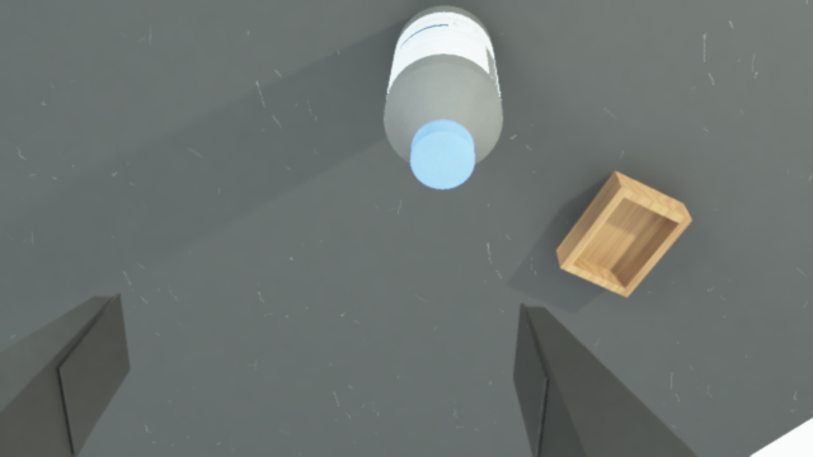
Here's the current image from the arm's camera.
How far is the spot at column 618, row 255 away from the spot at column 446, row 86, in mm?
244 mm.
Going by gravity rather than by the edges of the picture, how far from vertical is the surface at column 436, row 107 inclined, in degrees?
31 deg.
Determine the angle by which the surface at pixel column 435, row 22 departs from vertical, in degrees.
0 deg.
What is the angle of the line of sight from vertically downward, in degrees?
33 deg.
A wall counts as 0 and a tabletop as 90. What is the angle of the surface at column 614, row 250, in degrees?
90 deg.
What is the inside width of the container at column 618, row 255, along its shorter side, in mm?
46 mm.
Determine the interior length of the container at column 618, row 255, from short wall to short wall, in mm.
64 mm.
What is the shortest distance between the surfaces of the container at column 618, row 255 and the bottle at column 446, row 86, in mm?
116 mm.
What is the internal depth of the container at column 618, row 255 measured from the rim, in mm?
17 mm.
